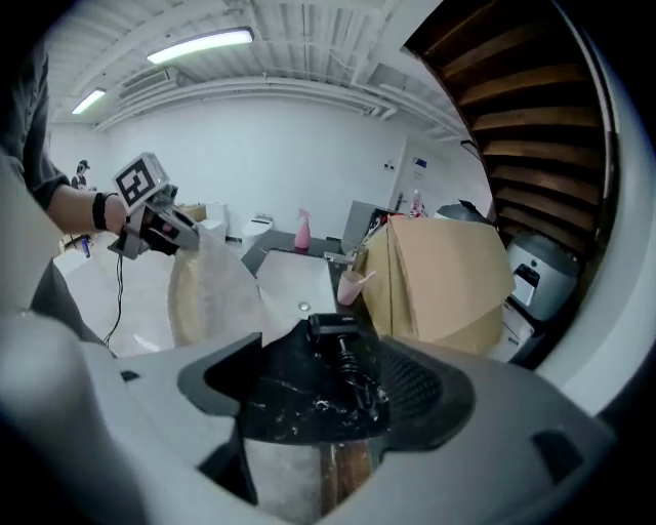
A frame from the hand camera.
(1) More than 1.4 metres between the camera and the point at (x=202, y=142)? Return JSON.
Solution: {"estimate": true}
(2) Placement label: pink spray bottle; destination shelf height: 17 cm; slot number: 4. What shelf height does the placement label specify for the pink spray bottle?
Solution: The placement label specifies a shelf height of 17 cm.
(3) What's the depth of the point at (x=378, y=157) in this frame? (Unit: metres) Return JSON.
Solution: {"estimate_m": 2.14}
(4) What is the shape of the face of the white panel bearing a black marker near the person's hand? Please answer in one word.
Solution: Square
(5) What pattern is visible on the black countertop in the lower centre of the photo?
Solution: The black countertop has white, marble-like veins and flecks.
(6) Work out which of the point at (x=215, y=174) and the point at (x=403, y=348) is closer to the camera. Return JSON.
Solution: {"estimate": "point at (x=403, y=348)"}
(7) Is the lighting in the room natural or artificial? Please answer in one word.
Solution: Artificial
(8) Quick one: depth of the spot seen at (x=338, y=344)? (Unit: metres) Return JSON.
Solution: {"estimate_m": 0.32}
